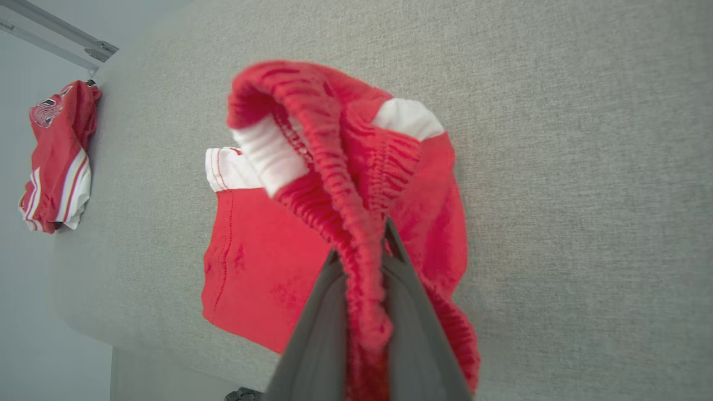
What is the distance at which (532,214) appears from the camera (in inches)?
6.40

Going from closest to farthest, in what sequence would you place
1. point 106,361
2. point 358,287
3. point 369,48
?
point 358,287 → point 369,48 → point 106,361

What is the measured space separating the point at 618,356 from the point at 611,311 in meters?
0.026

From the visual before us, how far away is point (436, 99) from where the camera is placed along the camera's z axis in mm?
193

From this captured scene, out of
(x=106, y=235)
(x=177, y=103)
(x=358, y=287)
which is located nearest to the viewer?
(x=358, y=287)

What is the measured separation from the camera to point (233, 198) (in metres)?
0.243

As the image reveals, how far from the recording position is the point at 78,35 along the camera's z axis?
816mm

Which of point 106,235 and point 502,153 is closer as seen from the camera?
point 502,153

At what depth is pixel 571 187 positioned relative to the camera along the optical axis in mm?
156

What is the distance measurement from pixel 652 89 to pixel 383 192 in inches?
7.05

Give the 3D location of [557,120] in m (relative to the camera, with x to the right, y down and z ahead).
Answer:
(0.123, -0.048, 0.162)

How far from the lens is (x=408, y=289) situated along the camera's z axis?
0.229 feet

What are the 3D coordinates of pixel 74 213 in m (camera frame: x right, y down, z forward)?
(-0.418, 0.020, 0.391)

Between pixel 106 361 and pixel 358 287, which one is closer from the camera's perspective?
pixel 358 287

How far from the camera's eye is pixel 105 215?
1.207 ft

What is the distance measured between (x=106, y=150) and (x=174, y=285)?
0.260 m

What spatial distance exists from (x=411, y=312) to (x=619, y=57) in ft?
0.662

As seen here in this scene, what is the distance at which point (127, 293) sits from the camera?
1.102 ft

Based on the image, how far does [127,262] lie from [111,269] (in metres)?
0.043

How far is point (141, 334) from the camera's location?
0.329 m

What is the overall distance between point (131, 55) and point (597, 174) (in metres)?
0.615

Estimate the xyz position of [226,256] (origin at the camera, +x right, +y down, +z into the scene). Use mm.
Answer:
(-114, 50, 242)

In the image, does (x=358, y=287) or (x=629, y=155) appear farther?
(x=629, y=155)
